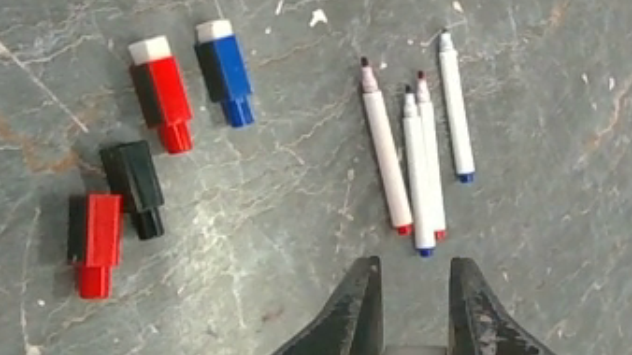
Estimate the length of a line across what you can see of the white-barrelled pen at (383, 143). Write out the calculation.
Actual span ≈ 8.8 cm
Opposite edges: (363, 58), (405, 234)
Span in pixels = √((405 − 363)² + (234 − 58)²) = 181 px
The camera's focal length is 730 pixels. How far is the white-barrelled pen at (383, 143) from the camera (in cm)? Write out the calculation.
Depth = focal length × actual span / span in pixels = 730 × 8.8 / 181 = 35.5 cm
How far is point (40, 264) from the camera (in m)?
0.228
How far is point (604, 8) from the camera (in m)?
0.573
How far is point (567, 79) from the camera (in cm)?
51.7
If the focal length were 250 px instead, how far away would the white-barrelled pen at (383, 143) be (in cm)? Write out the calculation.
Depth = focal length × actual span / span in pixels = 250 × 8.8 / 181 = 12.2 cm
